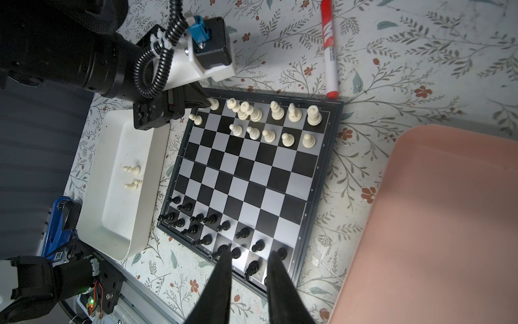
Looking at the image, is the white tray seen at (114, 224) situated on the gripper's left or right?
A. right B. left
B
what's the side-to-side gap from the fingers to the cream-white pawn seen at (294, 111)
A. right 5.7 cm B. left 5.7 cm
A
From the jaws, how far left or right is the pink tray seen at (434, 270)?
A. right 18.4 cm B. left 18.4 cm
A
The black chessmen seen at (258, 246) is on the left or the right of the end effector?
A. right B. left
A
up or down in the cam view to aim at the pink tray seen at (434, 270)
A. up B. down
B
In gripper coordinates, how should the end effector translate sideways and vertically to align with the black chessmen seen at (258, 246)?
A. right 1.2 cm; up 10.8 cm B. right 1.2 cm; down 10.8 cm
B
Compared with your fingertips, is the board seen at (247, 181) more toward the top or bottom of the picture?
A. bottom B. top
B
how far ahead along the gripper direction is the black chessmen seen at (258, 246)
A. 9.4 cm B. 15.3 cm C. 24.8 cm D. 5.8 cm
A
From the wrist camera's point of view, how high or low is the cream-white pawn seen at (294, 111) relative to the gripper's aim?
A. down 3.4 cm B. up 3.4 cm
B
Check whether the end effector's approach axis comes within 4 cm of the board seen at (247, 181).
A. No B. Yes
A
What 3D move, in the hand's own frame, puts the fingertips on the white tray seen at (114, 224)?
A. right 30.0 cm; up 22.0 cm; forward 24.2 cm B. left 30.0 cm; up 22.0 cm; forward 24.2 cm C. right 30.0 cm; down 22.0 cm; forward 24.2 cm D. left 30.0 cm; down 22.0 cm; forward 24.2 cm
D
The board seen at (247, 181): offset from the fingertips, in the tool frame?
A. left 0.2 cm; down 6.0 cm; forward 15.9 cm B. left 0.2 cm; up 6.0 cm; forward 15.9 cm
A
